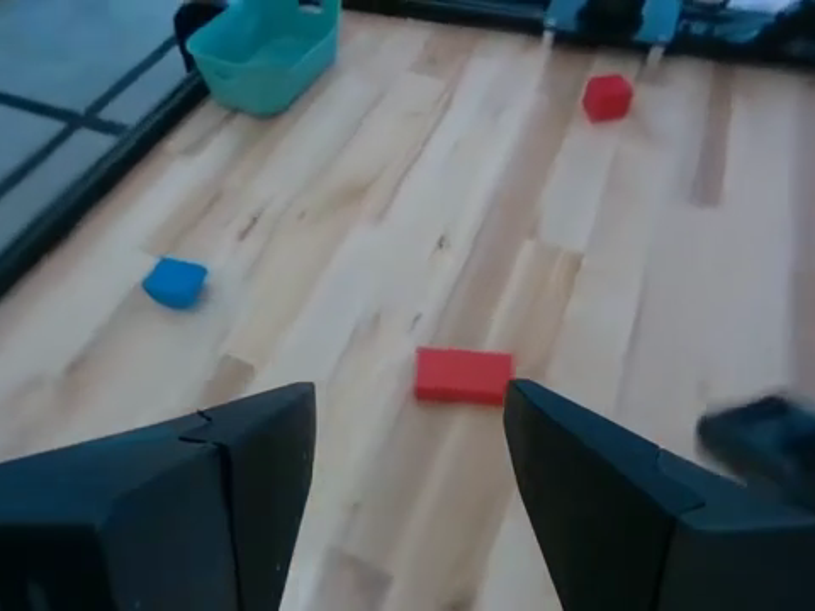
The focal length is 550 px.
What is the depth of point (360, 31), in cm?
63.1
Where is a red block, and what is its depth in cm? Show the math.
Position in the image: (464, 375)
Endpoints: (462, 401), (466, 350)
Apparent size = sqrt((466 - 462)**2 + (401 - 350)**2) = 51 px
Real size ~ 3.3 cm
Depth = focal length * real size / apparent size = 550 * 3.3 / 51 = 35.6 cm
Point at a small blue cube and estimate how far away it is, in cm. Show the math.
Position in the image: (174, 280)
Endpoints: (152, 273), (199, 292)
Apparent size = sqrt((199 - 152)**2 + (292 - 273)**2) = 51 px
Real size ~ 3.9 cm
Depth = focal length * real size / apparent size = 550 * 3.9 / 51 = 42.1 cm
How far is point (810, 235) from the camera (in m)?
0.405
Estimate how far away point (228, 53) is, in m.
0.571
